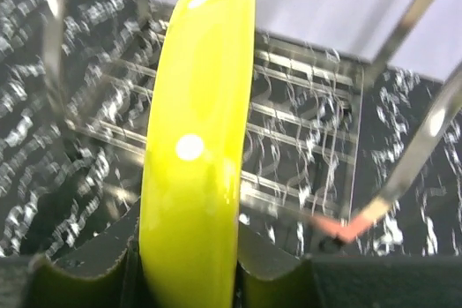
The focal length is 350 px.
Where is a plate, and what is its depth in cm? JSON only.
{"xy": [197, 169], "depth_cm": 7.4}
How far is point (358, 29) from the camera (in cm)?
63.0
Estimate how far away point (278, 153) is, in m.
0.526
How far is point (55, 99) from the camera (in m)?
0.410
